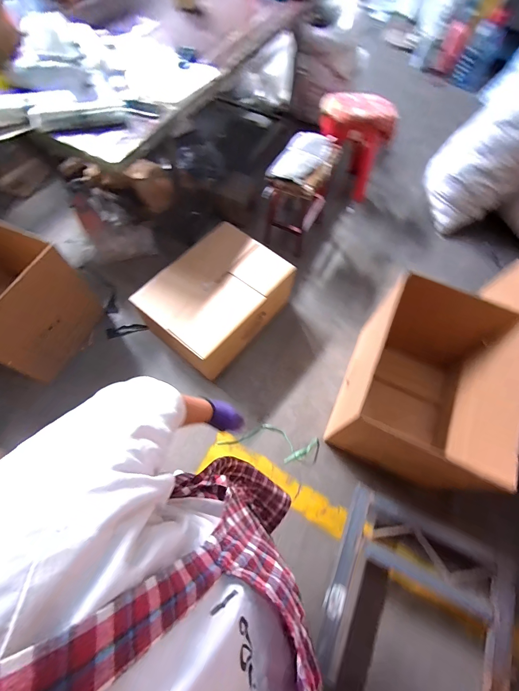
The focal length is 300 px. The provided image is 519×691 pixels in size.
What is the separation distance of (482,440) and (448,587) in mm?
574

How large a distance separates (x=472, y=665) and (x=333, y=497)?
64.7cm

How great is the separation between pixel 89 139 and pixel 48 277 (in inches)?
23.04

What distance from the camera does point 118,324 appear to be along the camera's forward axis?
1.641 m

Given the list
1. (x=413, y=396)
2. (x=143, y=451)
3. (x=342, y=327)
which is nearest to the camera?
(x=143, y=451)

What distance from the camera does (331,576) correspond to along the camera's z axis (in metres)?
1.060

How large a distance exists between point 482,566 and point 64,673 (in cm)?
148.4

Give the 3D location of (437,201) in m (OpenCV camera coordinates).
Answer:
(1.230, -0.995, 2.053)

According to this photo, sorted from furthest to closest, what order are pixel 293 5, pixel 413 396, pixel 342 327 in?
pixel 293 5
pixel 342 327
pixel 413 396

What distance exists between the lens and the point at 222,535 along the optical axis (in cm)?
26.8

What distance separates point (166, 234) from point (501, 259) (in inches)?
91.07

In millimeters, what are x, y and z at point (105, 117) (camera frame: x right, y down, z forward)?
(-618, -913, 1192)

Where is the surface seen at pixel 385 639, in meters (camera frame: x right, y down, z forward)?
(0.463, 1.087, 1.097)

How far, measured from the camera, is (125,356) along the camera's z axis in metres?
1.423

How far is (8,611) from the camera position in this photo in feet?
0.375

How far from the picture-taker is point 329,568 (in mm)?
1123

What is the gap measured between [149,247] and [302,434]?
1.496 meters

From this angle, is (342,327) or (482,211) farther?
(482,211)

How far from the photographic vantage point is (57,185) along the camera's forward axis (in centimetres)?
200.9

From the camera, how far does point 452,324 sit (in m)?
1.358

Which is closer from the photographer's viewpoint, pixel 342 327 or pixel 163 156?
pixel 163 156

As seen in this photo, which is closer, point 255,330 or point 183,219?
point 255,330

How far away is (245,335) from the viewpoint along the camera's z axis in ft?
4.761
